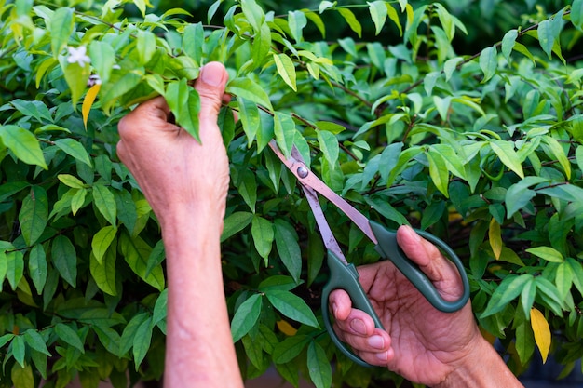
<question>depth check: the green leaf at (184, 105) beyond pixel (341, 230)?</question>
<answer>no</answer>
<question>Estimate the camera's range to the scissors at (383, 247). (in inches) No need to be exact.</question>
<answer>~35 inches</answer>
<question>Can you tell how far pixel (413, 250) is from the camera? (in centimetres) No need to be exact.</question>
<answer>~86 centimetres</answer>
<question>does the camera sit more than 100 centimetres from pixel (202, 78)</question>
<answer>no</answer>
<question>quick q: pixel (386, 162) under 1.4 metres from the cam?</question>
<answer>yes</answer>
